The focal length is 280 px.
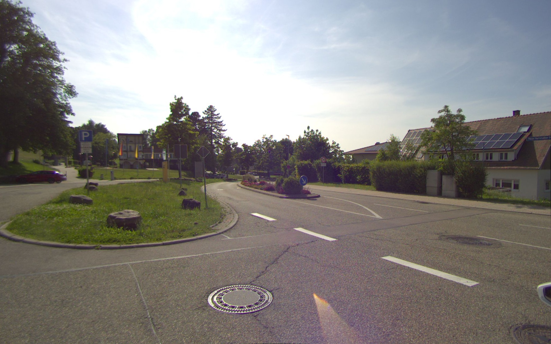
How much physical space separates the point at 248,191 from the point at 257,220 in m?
11.9

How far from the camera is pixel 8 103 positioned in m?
34.3

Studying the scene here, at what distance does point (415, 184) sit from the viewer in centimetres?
1820

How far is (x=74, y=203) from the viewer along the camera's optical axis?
895 cm

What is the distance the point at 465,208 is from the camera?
11862mm

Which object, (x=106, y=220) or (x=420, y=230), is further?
(x=420, y=230)

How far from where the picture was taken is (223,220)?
27.6 ft

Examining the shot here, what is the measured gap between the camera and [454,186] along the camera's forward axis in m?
16.2

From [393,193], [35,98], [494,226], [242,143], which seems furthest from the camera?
[242,143]

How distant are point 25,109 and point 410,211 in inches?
1555

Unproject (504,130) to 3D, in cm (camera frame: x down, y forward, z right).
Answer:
(-526, 3585, 2874)

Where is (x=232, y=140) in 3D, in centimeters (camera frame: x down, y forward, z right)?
(-715, 6213, -992)

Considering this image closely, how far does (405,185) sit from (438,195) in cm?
289

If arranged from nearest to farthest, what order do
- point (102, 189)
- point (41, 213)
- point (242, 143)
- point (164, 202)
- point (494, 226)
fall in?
point (41, 213) → point (494, 226) → point (164, 202) → point (102, 189) → point (242, 143)

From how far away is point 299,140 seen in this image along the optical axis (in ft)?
154

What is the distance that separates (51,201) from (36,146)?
136 feet

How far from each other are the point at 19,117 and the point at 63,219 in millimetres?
34189

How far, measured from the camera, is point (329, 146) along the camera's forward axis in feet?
155

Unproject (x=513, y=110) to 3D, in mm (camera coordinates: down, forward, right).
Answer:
(-8032, 37050, 30984)

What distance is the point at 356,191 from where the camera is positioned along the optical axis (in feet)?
67.3

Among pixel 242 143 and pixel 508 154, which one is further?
pixel 242 143

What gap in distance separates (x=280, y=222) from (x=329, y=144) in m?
40.9

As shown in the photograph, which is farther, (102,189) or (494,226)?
(102,189)
